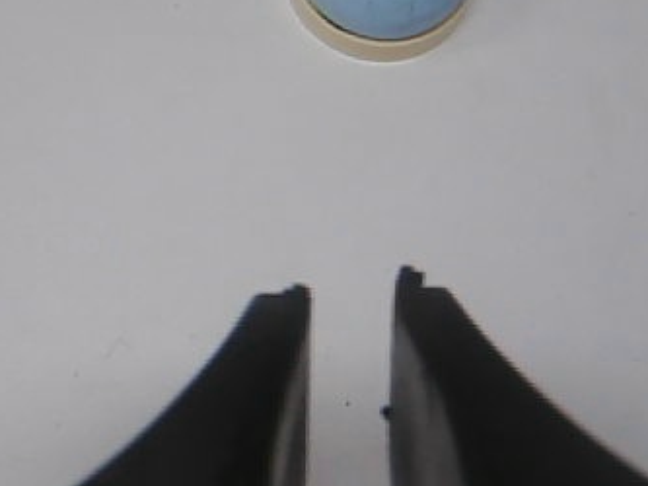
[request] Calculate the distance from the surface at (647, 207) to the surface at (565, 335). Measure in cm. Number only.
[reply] 5.2
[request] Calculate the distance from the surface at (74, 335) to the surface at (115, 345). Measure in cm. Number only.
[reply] 1.2
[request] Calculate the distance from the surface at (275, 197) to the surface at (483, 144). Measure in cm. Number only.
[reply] 7.1
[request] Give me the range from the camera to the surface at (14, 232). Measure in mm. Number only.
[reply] 297
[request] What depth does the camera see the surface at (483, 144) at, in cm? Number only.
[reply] 31.4
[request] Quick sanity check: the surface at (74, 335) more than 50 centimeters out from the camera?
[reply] No
